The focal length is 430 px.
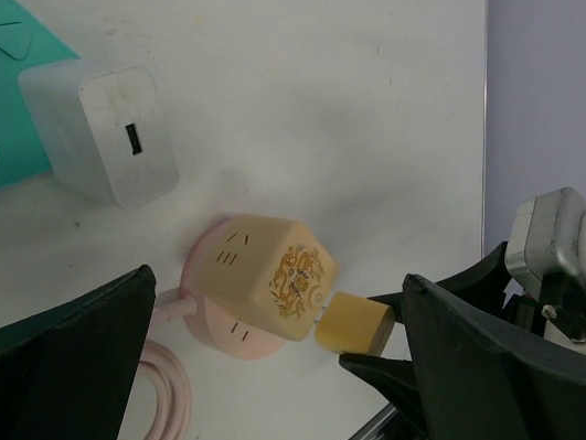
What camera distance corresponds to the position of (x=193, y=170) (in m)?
0.292

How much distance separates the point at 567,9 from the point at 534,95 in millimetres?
122

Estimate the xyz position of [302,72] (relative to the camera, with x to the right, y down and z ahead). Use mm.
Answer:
(8, -122, 360)

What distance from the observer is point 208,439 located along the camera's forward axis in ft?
1.045

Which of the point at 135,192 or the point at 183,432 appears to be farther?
the point at 183,432

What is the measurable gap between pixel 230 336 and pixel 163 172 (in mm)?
144

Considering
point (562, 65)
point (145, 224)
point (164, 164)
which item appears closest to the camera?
point (164, 164)

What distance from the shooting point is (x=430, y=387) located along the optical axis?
4.62 inches

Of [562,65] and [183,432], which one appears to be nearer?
[183,432]

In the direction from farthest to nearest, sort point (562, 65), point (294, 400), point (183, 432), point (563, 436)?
point (562, 65) → point (294, 400) → point (183, 432) → point (563, 436)

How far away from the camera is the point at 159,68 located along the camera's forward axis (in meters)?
0.268

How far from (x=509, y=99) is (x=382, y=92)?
368 millimetres

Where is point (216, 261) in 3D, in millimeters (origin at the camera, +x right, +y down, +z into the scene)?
(-46, 25, 259)

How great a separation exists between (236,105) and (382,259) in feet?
0.815

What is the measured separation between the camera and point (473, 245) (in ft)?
2.199

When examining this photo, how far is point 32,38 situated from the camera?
0.598ft

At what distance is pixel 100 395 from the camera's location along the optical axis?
0.108 metres

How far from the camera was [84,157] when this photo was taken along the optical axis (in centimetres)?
17.1

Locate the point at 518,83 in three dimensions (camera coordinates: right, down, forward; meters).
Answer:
(0.360, -0.219, 0.689)

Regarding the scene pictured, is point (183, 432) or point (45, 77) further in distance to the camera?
point (183, 432)

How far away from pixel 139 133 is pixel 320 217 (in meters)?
0.239

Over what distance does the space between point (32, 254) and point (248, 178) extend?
154mm

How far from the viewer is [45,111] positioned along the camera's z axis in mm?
175
